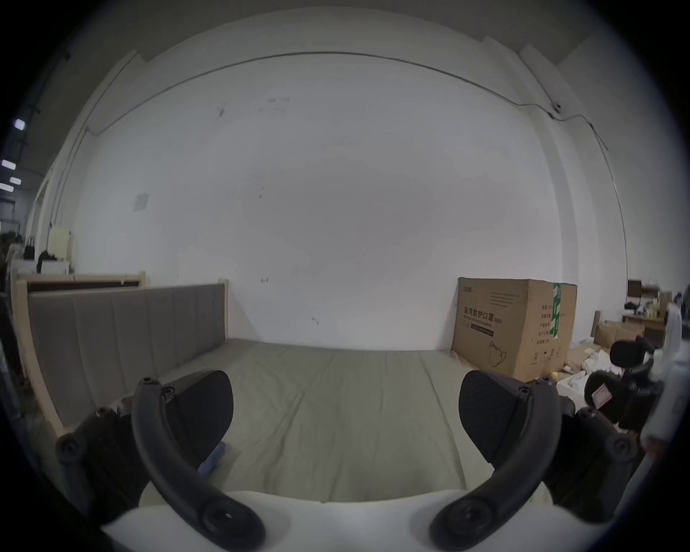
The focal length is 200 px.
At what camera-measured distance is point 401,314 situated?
1.22 metres

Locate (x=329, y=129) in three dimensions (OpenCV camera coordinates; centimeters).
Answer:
(-11.4, -104.8, 120.0)

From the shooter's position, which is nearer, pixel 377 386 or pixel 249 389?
pixel 249 389

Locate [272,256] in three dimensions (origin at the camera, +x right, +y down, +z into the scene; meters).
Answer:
(-0.444, -0.128, 1.194)

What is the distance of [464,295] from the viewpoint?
1.17 meters

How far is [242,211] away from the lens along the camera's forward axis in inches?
46.66

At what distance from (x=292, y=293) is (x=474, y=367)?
113.9 centimetres

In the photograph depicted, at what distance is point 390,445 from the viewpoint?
0.41 m

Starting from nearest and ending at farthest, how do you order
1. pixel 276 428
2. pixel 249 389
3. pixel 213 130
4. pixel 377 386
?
pixel 276 428 → pixel 249 389 → pixel 377 386 → pixel 213 130

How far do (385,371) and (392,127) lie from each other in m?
1.59

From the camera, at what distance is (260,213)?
119.0cm

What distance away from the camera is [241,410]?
494 millimetres

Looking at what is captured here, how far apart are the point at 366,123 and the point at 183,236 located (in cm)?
156.5

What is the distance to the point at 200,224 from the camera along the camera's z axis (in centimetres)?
117.2

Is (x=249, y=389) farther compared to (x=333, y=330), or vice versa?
(x=333, y=330)

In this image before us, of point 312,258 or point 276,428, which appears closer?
point 276,428

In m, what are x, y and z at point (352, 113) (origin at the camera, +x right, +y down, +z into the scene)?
(0.051, -1.224, 1.204)

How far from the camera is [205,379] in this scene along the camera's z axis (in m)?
0.06

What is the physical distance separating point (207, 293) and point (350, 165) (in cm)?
115.5

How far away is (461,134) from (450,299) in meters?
1.34

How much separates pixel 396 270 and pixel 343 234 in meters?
0.39

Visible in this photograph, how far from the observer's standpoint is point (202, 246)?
3.852ft

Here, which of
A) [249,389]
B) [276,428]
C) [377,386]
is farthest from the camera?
[377,386]
